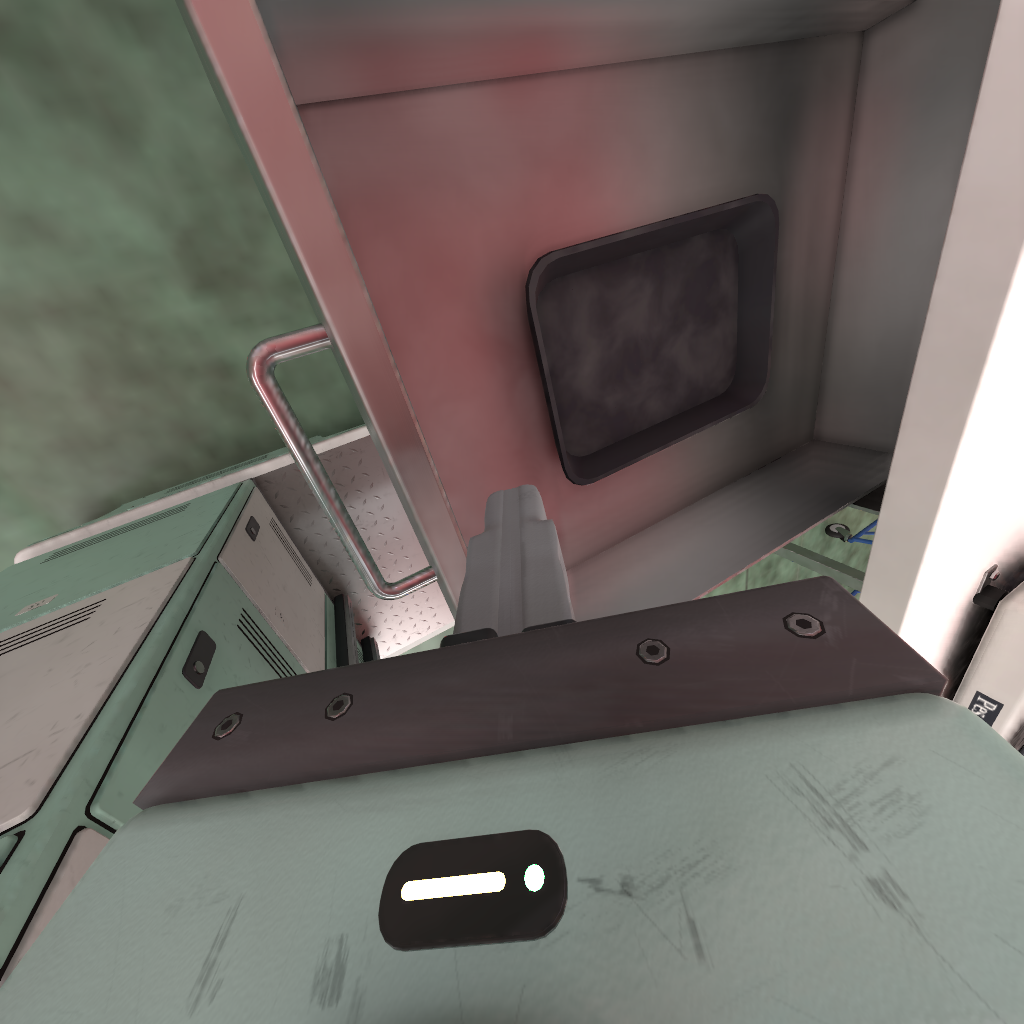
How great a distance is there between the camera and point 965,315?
0.880 ft

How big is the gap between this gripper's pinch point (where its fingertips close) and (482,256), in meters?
0.22

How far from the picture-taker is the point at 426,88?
0.23 meters

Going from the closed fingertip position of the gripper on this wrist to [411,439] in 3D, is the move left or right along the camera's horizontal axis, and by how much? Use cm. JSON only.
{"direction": "left", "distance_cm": 4.6}

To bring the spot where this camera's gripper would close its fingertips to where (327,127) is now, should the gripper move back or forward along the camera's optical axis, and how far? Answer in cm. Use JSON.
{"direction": "forward", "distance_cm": 6.3}

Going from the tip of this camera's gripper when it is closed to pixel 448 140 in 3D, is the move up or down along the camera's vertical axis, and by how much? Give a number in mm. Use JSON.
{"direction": "up", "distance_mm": 231}

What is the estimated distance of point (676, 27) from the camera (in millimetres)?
242

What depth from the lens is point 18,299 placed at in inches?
25.32

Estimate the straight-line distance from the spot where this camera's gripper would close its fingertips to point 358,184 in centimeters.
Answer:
22.9

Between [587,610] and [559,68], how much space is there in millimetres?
393

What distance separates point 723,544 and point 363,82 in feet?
1.41

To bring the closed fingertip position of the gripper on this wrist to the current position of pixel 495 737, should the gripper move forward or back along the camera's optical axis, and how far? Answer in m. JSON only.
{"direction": "back", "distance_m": 0.101}

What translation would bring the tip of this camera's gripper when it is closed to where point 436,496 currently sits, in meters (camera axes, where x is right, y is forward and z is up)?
(-0.038, 0.030, 0.006)

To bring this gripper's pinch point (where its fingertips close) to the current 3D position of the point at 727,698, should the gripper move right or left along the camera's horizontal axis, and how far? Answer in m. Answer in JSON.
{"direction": "right", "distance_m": 0.025}

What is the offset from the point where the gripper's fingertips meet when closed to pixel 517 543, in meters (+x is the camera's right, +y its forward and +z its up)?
(-0.001, -0.039, -0.010)

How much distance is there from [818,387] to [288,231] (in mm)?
577

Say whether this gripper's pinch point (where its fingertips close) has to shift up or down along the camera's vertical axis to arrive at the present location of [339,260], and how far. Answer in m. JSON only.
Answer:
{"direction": "up", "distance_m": 0.088}

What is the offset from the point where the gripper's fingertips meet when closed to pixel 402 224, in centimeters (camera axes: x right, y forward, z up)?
(-7.2, 9.3, 18.2)

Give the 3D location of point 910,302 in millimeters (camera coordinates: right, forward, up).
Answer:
(389, 375, 204)

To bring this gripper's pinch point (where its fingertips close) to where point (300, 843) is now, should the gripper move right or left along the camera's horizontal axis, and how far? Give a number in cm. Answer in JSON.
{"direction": "left", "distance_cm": 2.7}
